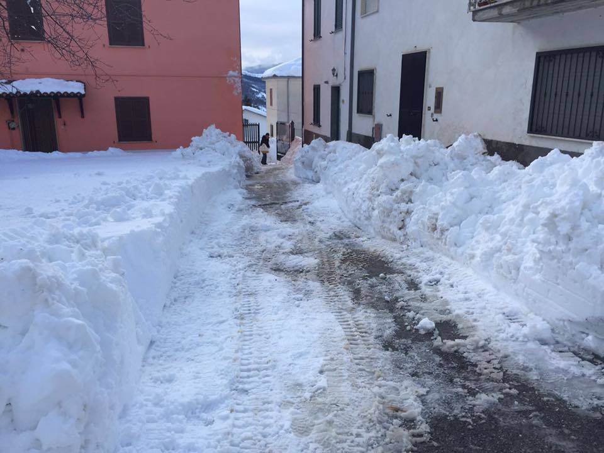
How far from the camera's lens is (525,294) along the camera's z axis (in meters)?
4.25

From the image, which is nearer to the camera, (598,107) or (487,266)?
(487,266)

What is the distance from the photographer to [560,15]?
6.75 meters

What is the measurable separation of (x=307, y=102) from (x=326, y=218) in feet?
46.5

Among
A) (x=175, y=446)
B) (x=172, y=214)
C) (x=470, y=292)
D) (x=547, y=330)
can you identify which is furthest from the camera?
(x=172, y=214)

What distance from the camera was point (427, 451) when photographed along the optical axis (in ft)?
9.05

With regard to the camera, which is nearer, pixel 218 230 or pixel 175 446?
pixel 175 446

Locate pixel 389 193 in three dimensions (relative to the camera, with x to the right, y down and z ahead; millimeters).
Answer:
(1376, -518, 7199)

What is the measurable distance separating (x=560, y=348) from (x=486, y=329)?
0.57m

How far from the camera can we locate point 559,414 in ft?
9.93

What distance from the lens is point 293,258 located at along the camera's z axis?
619 centimetres

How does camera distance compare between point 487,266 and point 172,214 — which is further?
point 172,214

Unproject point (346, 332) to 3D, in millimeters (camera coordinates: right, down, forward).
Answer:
(406, 957, 4145)

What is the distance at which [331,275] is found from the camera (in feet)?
18.2

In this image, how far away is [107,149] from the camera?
48.7ft

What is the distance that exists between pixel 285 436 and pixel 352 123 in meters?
13.4

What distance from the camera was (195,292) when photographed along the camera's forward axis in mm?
5023

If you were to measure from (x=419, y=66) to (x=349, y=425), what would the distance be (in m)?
9.69

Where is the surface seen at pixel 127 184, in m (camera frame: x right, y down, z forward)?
(-2.81, -0.67, 7.40)

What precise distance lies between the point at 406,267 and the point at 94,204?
13.4 feet

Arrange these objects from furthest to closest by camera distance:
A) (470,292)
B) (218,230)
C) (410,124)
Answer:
(410,124), (218,230), (470,292)

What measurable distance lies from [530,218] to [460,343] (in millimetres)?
1540

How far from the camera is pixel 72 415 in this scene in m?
2.34
